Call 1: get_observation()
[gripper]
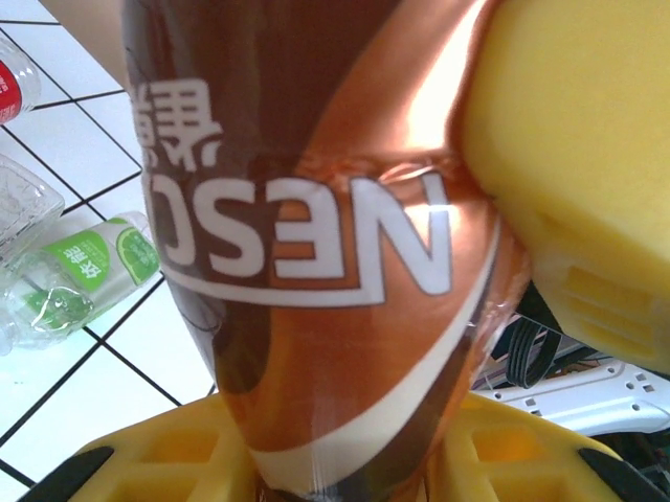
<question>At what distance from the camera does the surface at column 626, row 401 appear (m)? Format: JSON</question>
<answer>{"estimate_m": 0.354}</answer>
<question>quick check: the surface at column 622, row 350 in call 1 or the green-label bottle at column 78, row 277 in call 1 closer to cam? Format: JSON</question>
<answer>{"estimate": "surface at column 622, row 350 in call 1"}</answer>
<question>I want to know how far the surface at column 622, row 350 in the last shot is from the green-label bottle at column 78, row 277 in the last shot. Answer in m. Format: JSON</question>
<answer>{"estimate_m": 0.301}</answer>
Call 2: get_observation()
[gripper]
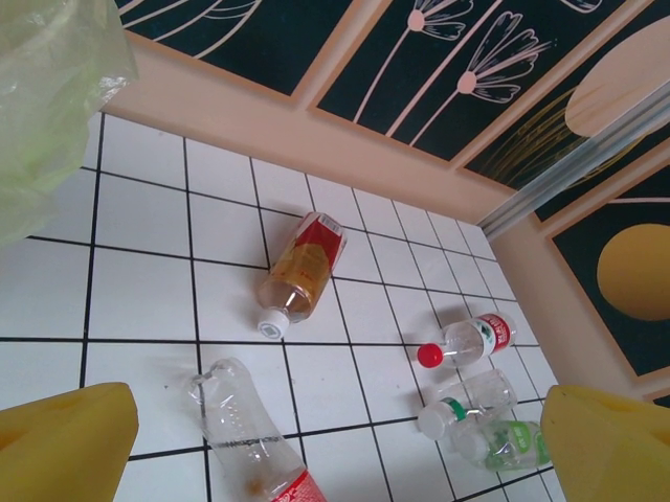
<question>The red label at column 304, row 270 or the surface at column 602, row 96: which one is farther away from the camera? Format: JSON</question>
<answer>{"estimate": "surface at column 602, row 96"}</answer>
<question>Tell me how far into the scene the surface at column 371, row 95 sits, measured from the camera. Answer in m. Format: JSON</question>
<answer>{"estimate_m": 0.597}</answer>
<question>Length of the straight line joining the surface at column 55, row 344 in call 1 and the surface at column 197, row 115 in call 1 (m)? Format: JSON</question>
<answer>{"estimate_m": 0.317}</answer>
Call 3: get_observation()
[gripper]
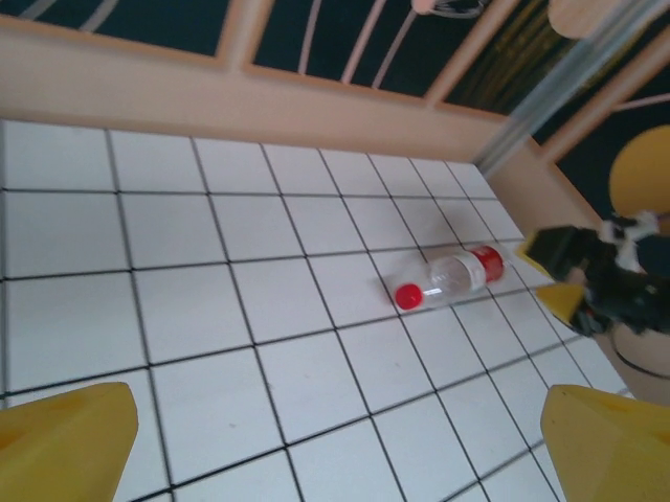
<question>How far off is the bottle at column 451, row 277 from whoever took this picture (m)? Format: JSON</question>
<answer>{"estimate_m": 0.554}</answer>
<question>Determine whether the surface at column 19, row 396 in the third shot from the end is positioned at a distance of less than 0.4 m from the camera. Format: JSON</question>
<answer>{"estimate": true}</answer>
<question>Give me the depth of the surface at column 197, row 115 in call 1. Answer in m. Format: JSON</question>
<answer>{"estimate_m": 0.040}</answer>
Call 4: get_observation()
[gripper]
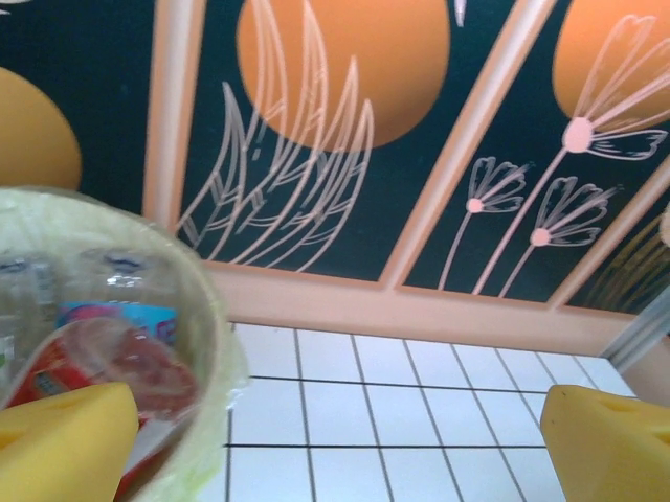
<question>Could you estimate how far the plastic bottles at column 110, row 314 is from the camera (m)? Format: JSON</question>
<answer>{"estimate_m": 0.241}</answer>
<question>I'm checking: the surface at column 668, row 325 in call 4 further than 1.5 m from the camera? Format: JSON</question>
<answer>{"estimate": false}</answer>
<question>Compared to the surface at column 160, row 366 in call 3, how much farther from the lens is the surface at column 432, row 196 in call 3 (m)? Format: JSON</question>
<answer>{"estimate_m": 0.368}</answer>
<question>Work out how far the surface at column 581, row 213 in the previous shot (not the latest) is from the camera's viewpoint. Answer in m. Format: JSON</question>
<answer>{"estimate_m": 0.768}</answer>
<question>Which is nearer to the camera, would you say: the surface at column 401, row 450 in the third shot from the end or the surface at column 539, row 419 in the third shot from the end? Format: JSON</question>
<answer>{"estimate": "surface at column 401, row 450 in the third shot from the end"}</answer>
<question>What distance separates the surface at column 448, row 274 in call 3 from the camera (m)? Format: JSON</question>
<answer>{"estimate_m": 0.556}</answer>
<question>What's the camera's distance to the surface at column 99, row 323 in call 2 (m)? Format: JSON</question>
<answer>{"estimate_m": 0.371}</answer>
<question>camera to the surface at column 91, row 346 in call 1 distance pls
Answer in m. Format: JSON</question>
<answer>{"estimate_m": 0.313}</answer>
